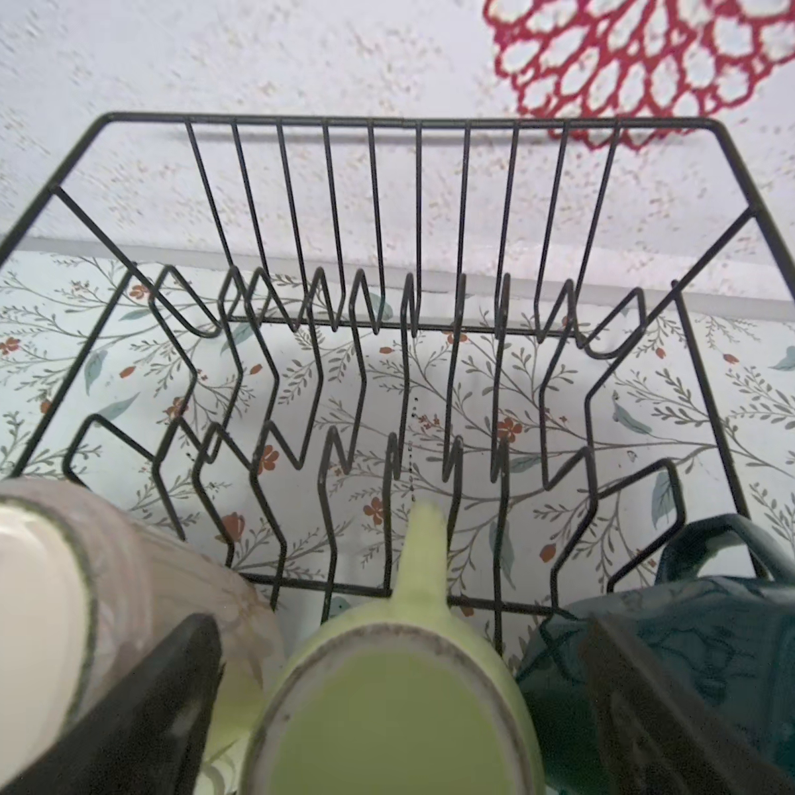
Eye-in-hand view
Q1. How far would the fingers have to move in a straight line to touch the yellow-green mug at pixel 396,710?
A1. 12 millimetres.

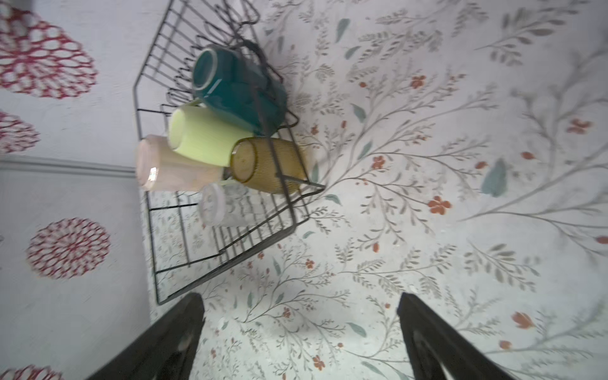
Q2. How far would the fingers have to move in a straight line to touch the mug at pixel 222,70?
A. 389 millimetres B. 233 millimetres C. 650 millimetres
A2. B

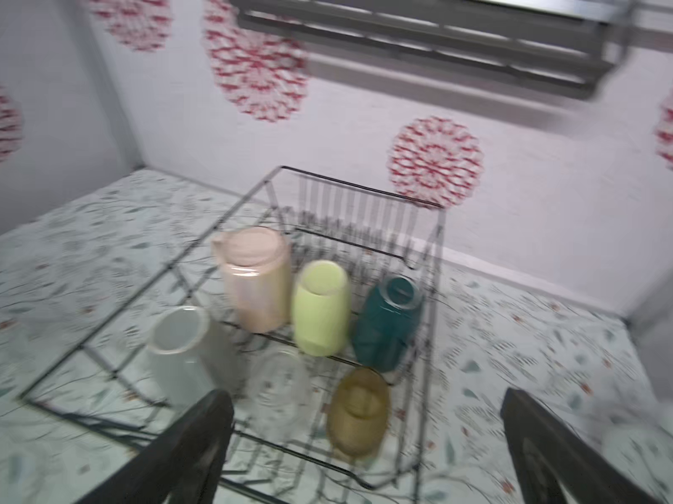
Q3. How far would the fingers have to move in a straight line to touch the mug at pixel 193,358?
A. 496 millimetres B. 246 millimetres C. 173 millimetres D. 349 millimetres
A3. B

